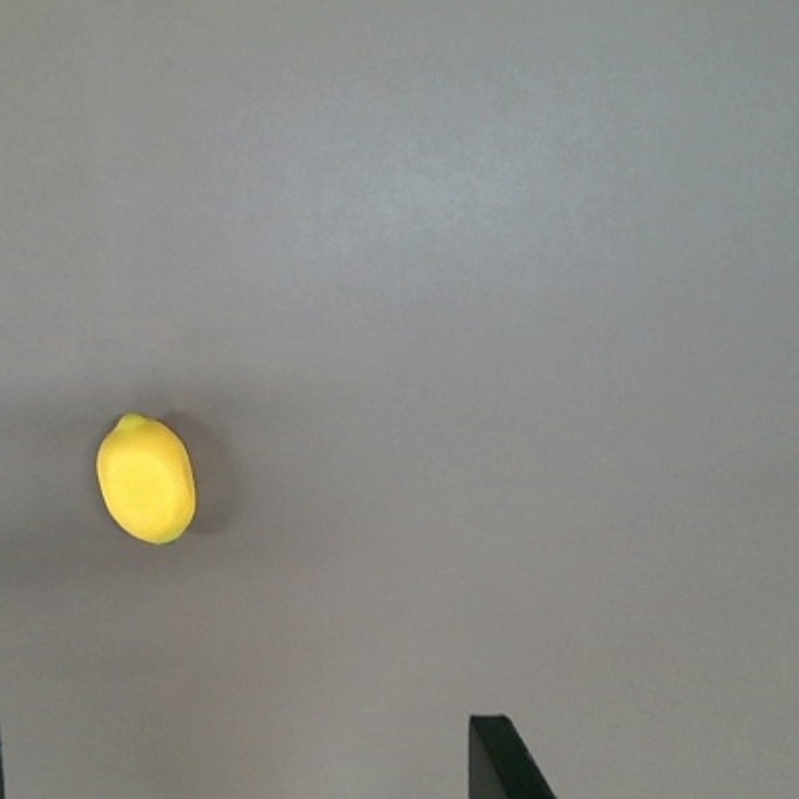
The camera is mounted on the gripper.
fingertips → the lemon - 36.8 cm
